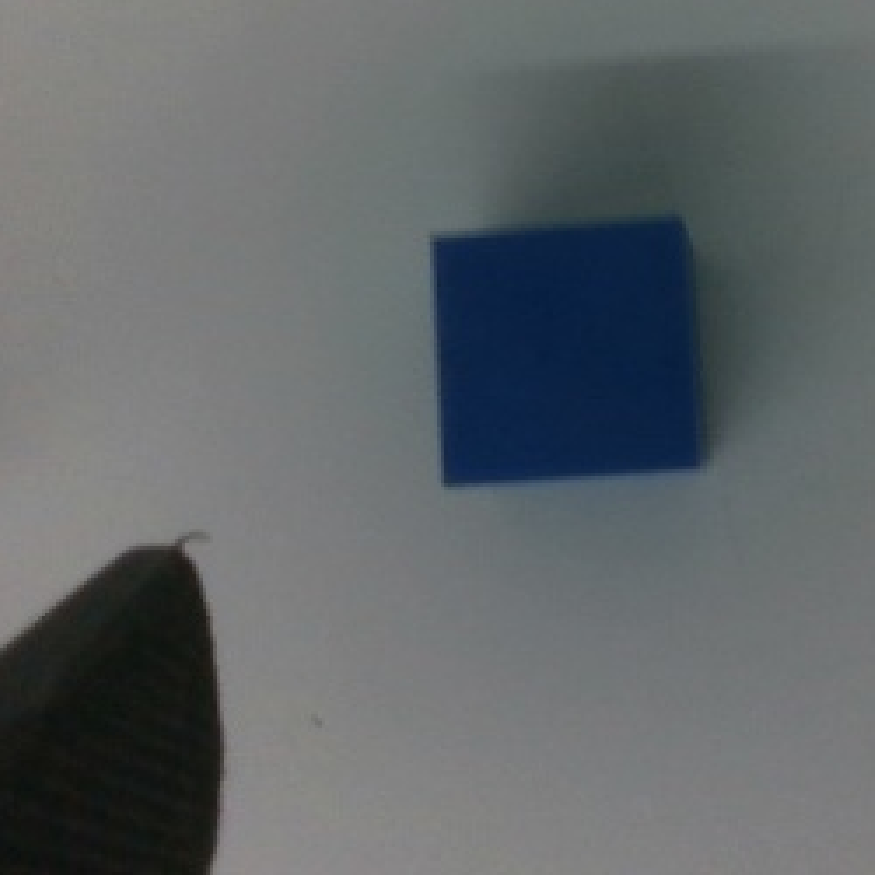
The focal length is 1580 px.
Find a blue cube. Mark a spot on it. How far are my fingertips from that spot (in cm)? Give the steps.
Where the fingertips would meet: pixel (688, 658), depth ≈ 11.9 cm
Blue cube: pixel (561, 299), depth ≈ 29.5 cm
Ahead = object depth - fingertip depth = 29.5 - 11.9 = 17.6 cm
Right of the fingertips ≈ -1.8 cm
Down from the fingertips ≈ -2.1 cm
Distance = √(ahead² + right² + down²) = √(17.6² + (-1.8)² + (-2.1)²) = 17.8 cm
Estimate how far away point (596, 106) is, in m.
0.36
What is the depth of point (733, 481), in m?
0.34
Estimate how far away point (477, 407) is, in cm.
29.4
